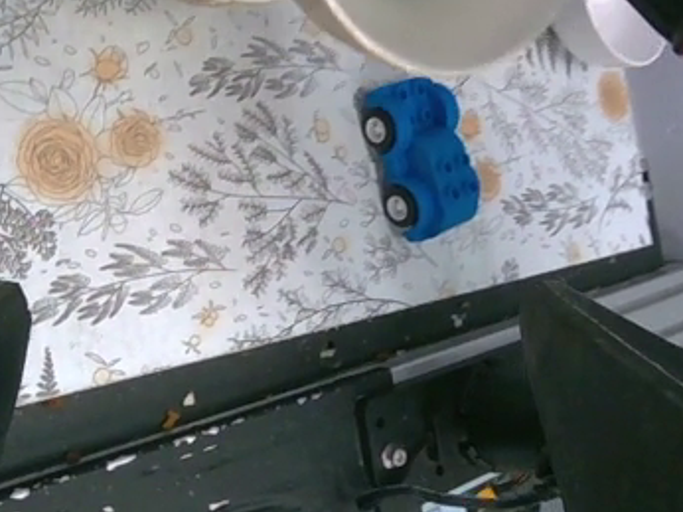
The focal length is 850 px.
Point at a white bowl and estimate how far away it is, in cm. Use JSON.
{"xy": [605, 30], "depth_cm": 63.3}
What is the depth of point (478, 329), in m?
0.56
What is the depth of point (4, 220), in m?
0.38
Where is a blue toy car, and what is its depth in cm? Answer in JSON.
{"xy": [431, 182], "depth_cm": 49.8}
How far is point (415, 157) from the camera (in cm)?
50.2
